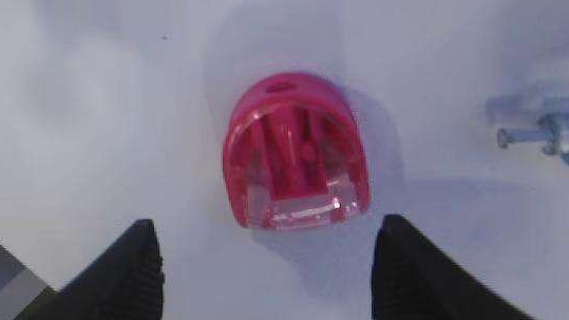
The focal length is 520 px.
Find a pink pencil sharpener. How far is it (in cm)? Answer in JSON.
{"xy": [295, 164], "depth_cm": 13.1}
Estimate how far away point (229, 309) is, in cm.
17.1
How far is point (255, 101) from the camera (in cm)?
12.6
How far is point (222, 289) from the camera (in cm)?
16.8
